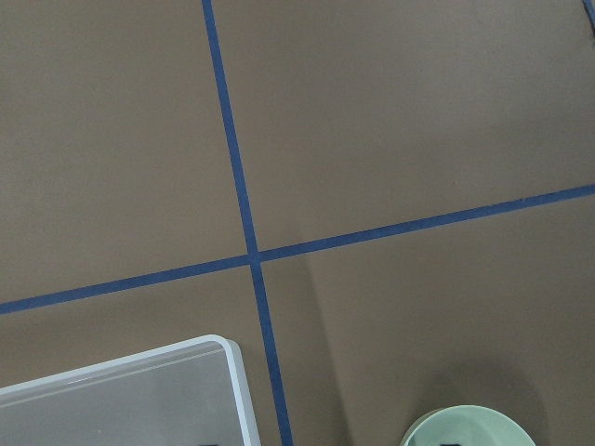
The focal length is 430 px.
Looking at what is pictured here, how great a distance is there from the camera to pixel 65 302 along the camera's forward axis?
0.40m

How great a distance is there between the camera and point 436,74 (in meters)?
0.45

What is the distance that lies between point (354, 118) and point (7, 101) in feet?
1.16

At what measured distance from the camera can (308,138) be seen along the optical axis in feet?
1.42

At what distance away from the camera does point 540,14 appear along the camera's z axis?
459 millimetres

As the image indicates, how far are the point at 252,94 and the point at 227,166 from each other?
0.08 m

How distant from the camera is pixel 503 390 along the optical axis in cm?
38.7

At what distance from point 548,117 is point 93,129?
0.46 m

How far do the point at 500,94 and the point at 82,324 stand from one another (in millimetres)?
466

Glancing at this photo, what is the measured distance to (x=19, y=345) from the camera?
393 millimetres

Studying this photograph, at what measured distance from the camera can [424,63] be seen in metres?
0.45

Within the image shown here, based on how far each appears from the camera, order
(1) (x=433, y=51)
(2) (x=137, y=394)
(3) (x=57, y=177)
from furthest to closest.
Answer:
(1) (x=433, y=51) > (3) (x=57, y=177) > (2) (x=137, y=394)

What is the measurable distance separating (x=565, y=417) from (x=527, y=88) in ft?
1.04

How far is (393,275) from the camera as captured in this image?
406mm

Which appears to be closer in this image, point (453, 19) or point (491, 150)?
point (491, 150)

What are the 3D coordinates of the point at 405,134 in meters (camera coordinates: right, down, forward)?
(0.108, -0.091, 0.433)

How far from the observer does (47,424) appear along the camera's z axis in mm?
379

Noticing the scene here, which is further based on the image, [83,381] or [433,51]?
[433,51]

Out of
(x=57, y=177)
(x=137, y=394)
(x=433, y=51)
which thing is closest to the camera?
(x=137, y=394)

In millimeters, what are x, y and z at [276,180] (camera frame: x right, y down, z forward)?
(-21, -44, 423)

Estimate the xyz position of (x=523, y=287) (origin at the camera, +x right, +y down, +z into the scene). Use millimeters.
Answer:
(211, 58, 404)

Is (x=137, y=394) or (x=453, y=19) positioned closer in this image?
(x=137, y=394)

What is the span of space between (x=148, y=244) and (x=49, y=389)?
0.15m
